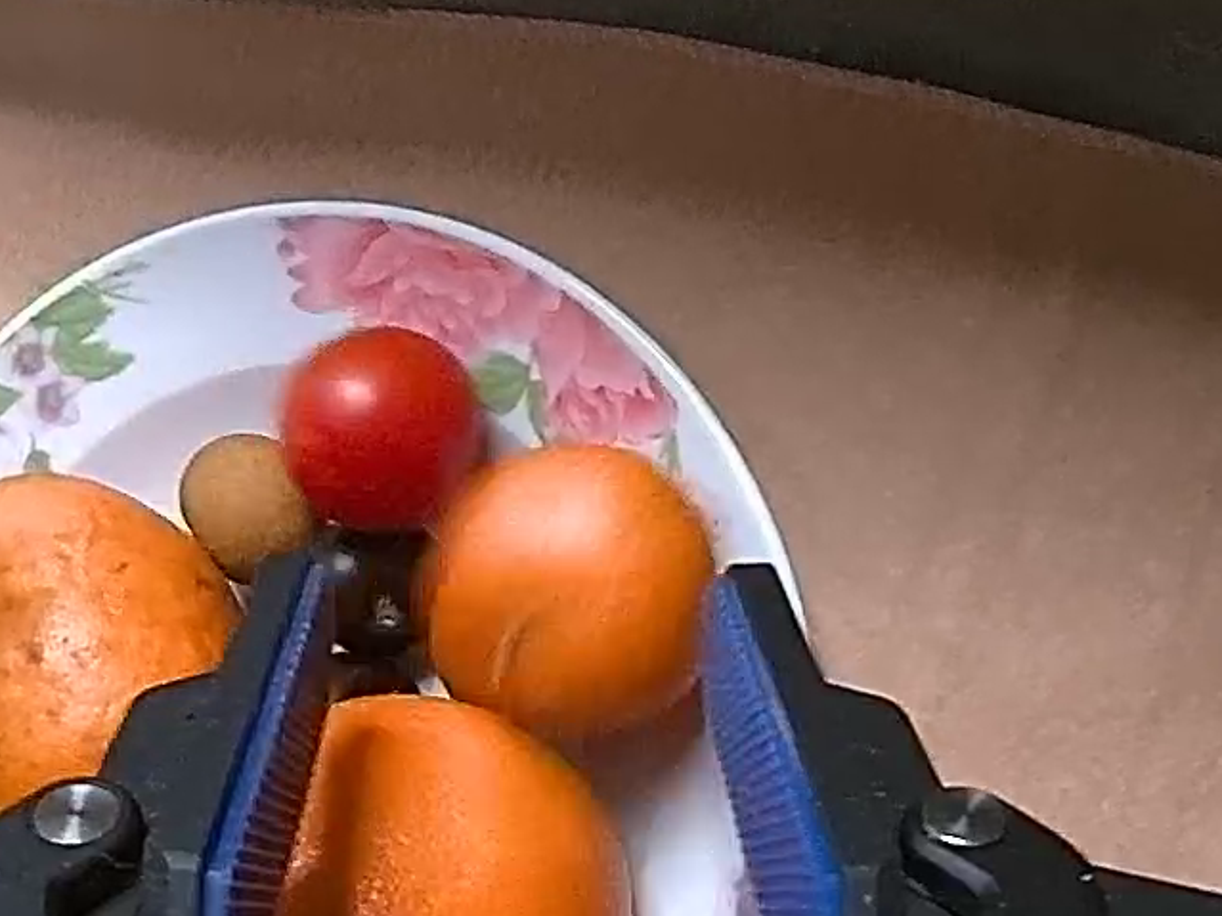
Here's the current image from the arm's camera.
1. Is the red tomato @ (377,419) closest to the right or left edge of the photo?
Left
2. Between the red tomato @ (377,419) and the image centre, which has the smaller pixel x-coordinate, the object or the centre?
The object
